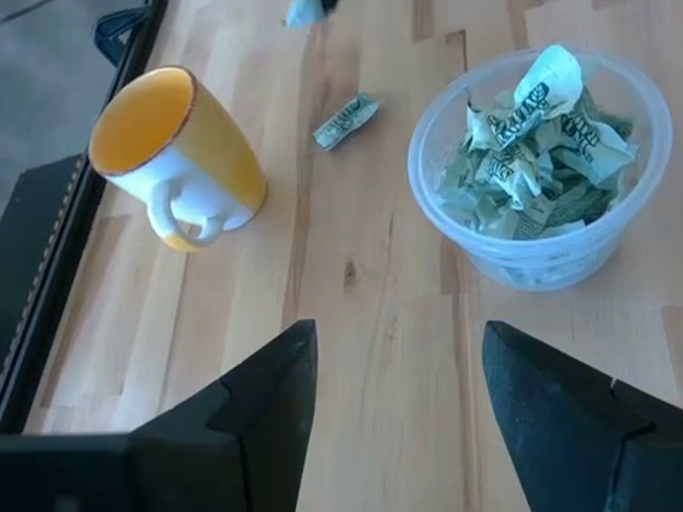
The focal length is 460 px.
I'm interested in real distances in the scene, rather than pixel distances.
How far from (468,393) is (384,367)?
50 mm

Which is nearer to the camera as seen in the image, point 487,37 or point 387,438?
point 387,438

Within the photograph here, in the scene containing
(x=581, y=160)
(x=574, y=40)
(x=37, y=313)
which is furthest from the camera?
(x=37, y=313)

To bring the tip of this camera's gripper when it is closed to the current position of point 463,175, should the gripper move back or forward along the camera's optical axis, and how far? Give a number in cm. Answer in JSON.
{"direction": "forward", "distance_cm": 10.0}

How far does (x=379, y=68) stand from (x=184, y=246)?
212 millimetres

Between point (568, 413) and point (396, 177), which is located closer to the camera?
point (568, 413)

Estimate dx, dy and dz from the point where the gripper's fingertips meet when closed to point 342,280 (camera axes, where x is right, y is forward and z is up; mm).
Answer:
(-14, 195, 4)

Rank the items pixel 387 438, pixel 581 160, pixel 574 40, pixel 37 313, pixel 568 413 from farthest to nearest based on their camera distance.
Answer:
1. pixel 37 313
2. pixel 574 40
3. pixel 387 438
4. pixel 581 160
5. pixel 568 413

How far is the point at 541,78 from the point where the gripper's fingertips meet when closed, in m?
0.144

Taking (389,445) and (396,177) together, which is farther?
(396,177)

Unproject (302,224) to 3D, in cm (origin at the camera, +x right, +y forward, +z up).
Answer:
(-2.8, 33.8, 2.3)

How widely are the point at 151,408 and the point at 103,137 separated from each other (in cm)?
18.7

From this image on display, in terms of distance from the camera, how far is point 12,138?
252.8 centimetres

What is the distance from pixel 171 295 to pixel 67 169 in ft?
7.097

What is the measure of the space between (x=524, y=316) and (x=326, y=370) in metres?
0.120

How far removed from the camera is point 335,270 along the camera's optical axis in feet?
1.014

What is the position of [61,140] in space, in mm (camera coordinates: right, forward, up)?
(-1374, 2309, 570)

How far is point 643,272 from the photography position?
9.03 inches

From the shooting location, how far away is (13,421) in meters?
0.368

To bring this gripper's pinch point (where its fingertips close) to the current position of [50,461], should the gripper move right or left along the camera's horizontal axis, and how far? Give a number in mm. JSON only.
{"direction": "left", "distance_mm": 37}

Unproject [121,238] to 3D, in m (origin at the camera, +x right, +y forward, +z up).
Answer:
(-0.196, 0.418, 0.016)

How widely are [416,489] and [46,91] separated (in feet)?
10.126

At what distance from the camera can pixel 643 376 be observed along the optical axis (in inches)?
8.31

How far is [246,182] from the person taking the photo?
33.5cm

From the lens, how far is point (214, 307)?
340 mm

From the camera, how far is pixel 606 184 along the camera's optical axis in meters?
0.200

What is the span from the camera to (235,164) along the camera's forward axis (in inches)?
12.52
